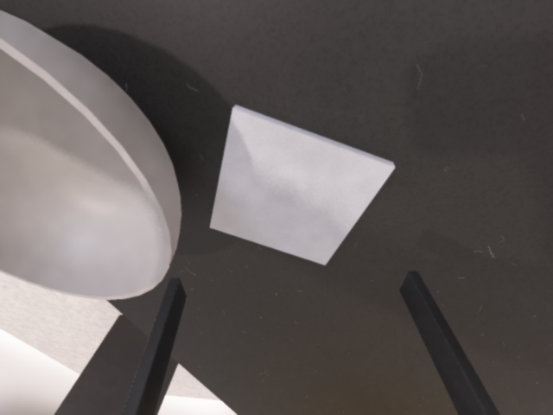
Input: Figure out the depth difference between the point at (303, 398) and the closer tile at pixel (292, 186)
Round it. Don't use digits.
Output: twenty-three centimetres
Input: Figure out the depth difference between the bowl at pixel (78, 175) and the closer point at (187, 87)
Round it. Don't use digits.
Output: four centimetres
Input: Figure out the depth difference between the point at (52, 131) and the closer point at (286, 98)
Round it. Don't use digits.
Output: three centimetres
